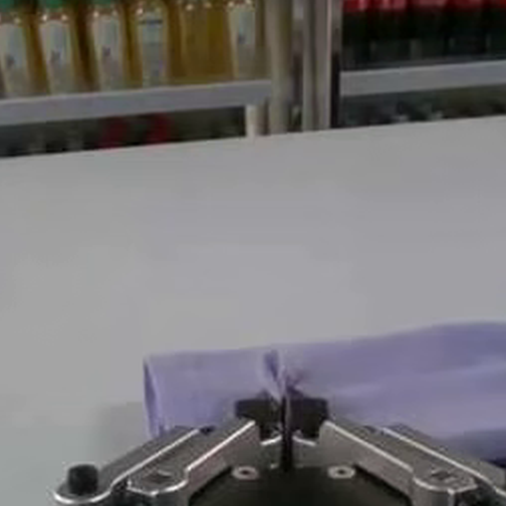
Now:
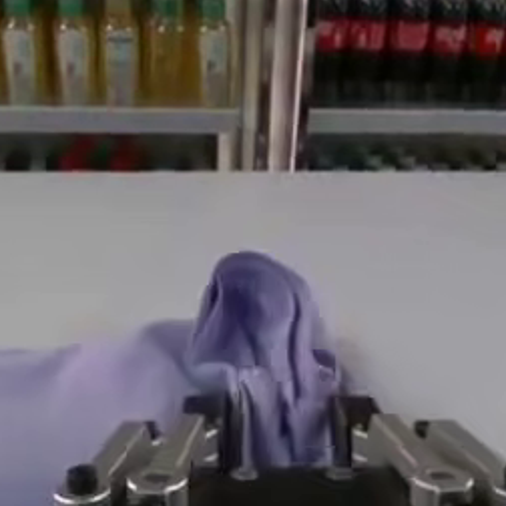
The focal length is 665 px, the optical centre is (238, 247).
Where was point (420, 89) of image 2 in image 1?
[445, 44]
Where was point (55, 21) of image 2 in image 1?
[87, 8]
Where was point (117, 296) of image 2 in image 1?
[223, 248]
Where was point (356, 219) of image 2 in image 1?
[420, 166]
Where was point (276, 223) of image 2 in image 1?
[347, 176]
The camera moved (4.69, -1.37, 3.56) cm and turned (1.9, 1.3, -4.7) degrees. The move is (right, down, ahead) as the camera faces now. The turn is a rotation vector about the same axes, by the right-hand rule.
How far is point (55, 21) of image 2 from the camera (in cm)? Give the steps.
In image 1: (87, 8)
Lens distortion: small
Corrected for the turn = (87, 8) rotated by (-1.9, -1.3, 4.7) degrees = (92, 19)
Disparity in x = 92 − 55 = 37 px
Pixels from centre = 92 − 238 = -146 px
Depth = (focal length × move right − pixels from centre × move ahead) / disparity = (665 × 4.69 − (-146) × 3.56) / 37 = (3118.85 − (-519.76)) / 37 = 3638.61 / 37 = 98.3 cm
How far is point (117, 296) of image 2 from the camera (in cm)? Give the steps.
In image 1: (223, 248)
Lens distortion: small
Corrected for the turn = (223, 248) rotated by (-1.9, -1.3, 4.7) degrees = (207, 268)
Disparity in x = 207 − 117 = 90 px
Pixels from centre = 207 − 238 = -31 px
Depth = (focal length × move right − pixels from centre × move ahead) / disparity = (665 × 4.69 − (-31) × 3.56) / 90 = (3118.85 − (-110.36)) / 90 = 3229.21 / 90 = 35.9 cm
